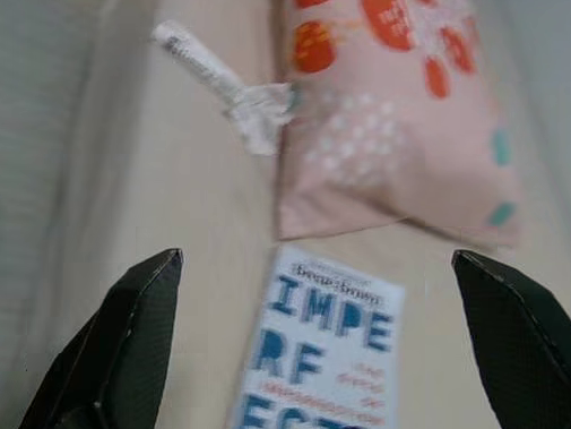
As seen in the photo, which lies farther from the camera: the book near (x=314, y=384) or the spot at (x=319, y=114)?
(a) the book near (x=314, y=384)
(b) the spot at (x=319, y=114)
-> b
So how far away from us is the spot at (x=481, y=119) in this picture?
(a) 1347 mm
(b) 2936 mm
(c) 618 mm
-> c
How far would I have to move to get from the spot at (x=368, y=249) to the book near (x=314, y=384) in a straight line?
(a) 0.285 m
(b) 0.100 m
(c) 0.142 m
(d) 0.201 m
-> d
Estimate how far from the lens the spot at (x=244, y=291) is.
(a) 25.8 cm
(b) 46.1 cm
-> b
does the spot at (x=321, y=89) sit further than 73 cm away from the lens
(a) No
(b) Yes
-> a
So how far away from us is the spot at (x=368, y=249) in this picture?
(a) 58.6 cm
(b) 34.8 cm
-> a
